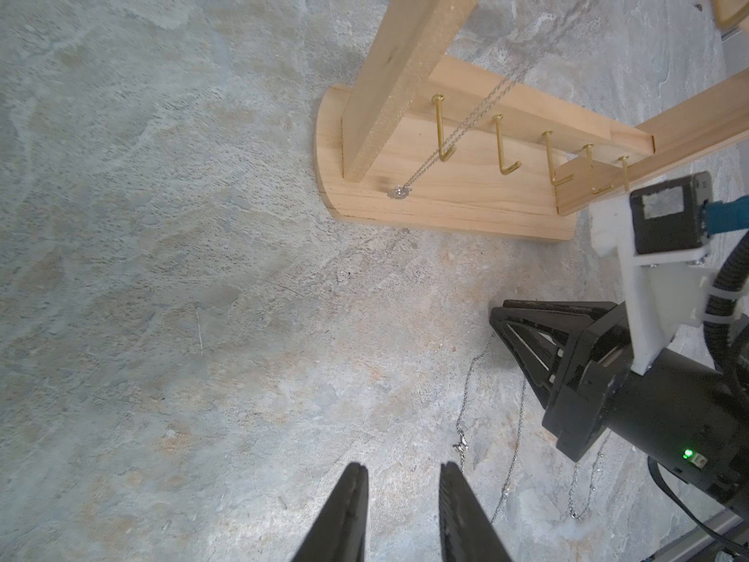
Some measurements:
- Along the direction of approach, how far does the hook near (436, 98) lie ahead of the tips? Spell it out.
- eleven centimetres
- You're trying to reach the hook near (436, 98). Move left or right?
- right
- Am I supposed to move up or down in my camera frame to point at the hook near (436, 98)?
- up
